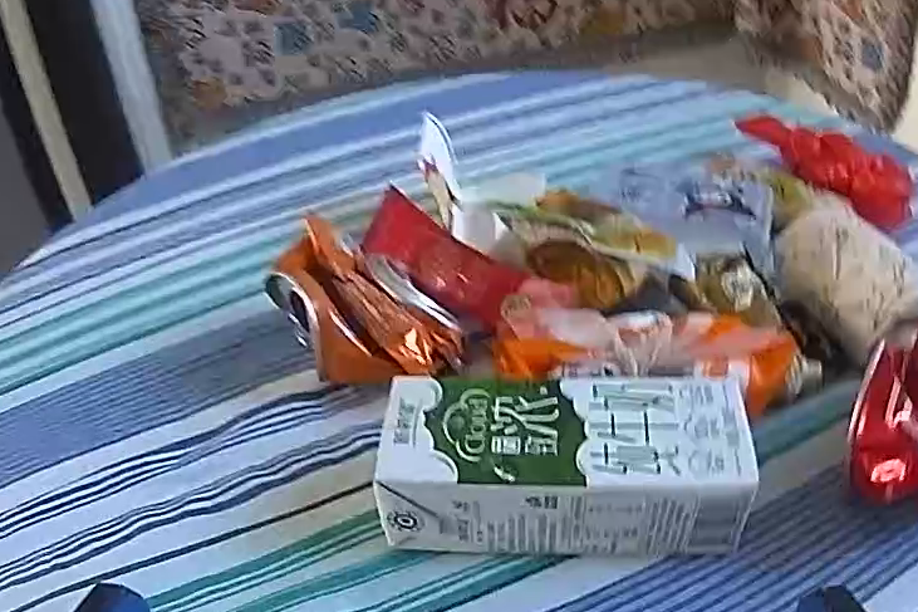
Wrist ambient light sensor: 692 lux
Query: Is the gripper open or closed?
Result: Open
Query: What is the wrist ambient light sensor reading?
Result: 692 lux
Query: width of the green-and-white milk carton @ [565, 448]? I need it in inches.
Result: 2.3
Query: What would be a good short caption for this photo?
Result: Crumpled packaging on a striped tablecloth
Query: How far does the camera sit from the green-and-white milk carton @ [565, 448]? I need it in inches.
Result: 9.0
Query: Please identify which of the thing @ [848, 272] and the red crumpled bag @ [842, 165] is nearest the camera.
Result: thing @ [848, 272]
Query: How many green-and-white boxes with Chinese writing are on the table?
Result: One
